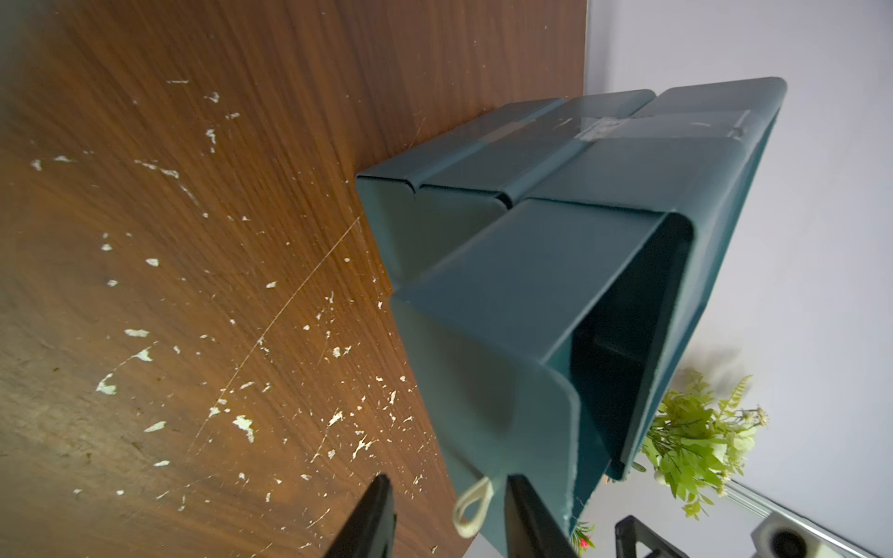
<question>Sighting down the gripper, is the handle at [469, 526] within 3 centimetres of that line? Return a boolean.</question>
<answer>false</answer>
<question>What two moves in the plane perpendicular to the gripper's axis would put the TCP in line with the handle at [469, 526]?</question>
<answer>right by 1.0 centimetres, then down by 5.6 centimetres</answer>
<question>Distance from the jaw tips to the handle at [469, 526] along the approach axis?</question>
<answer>approx. 1.9 centimetres</answer>
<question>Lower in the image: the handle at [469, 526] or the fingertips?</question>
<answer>the handle at [469, 526]</answer>
